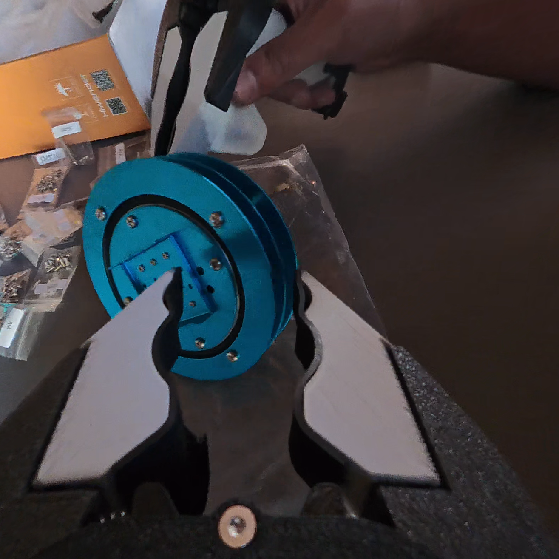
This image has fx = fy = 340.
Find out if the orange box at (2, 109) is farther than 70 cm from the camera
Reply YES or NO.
NO.
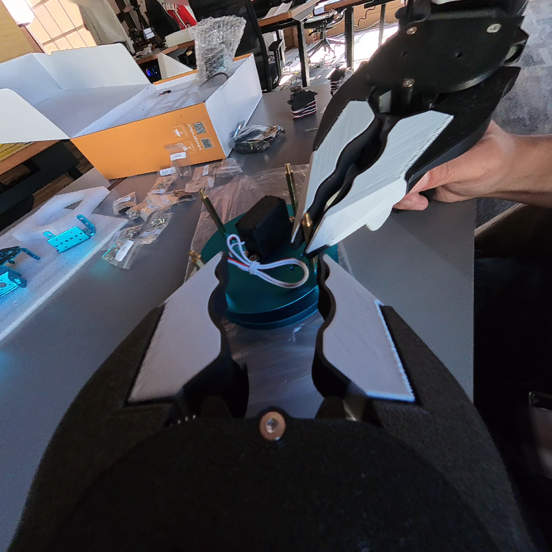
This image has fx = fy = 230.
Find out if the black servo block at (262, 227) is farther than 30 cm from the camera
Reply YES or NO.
NO.
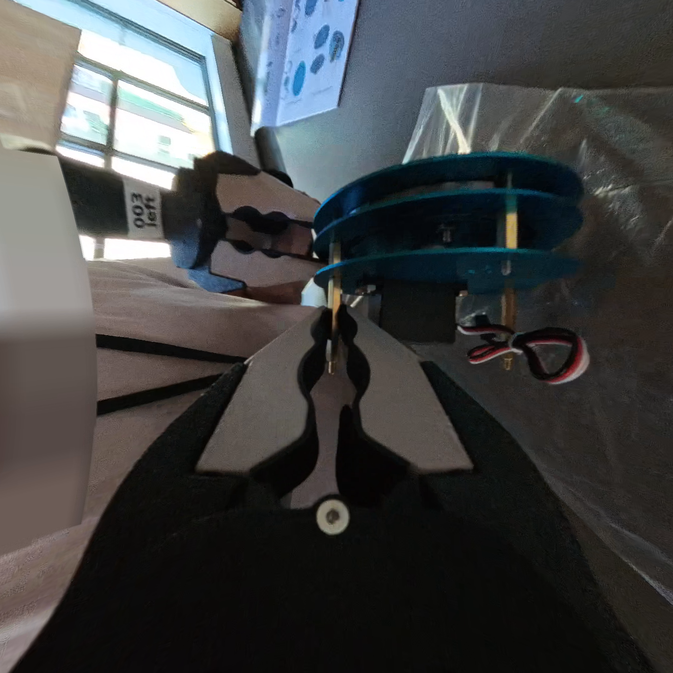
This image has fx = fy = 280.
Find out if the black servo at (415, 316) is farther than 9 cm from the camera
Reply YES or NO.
YES.
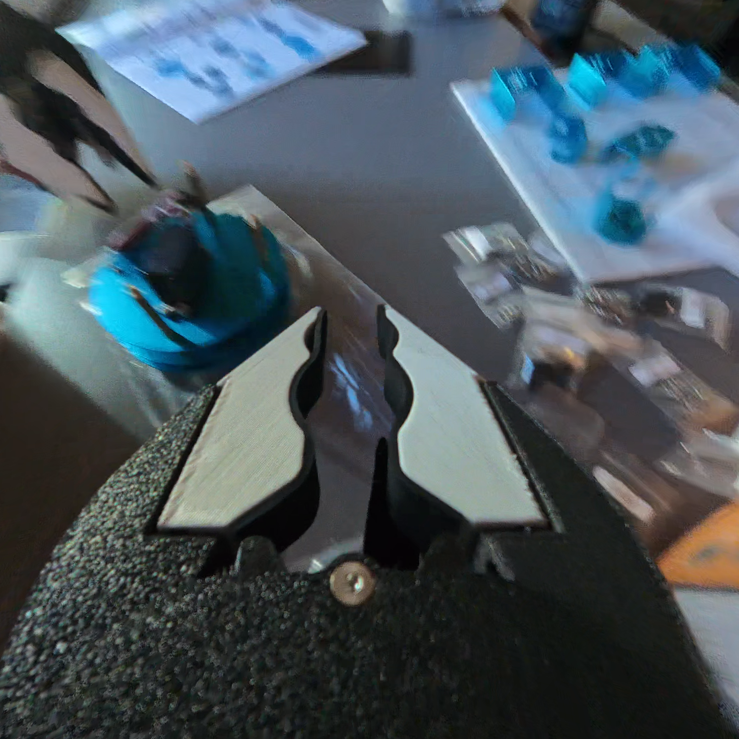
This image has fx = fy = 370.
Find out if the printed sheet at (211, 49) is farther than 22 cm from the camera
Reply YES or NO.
YES.
